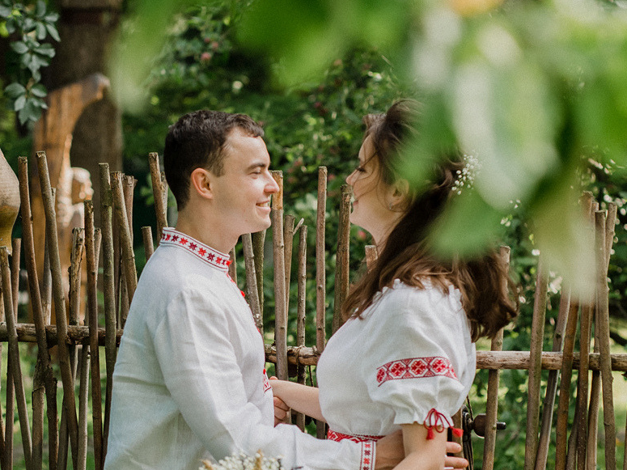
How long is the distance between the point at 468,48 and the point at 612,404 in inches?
78.2

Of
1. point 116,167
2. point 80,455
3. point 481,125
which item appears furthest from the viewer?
point 116,167

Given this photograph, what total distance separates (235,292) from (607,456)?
1.09m

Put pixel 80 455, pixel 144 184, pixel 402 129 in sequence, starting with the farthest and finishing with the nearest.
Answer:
pixel 144 184 > pixel 80 455 > pixel 402 129

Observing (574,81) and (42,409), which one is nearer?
(574,81)

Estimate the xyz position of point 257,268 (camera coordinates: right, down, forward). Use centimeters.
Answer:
(-14, 9, 299)

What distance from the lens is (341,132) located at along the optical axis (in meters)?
5.67

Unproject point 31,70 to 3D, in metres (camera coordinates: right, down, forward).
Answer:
(-1.08, -0.63, 4.51)

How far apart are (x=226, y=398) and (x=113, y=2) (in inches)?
289

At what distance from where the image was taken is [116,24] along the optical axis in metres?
9.18

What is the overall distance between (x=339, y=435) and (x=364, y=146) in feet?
1.89

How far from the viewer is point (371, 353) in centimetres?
219

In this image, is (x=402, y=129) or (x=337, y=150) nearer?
(x=402, y=129)

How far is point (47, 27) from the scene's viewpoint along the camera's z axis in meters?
4.51

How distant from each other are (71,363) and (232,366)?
91 cm

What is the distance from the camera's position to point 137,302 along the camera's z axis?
2326 mm

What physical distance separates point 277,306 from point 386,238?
0.62m

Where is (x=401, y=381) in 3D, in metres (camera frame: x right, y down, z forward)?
(0.16, 0.27, 2.13)

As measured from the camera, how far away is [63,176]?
21.4 ft

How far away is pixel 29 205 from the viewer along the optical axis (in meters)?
2.87

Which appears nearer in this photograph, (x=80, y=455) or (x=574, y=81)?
(x=574, y=81)

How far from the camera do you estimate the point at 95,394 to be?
2.92m

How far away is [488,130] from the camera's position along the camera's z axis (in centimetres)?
77
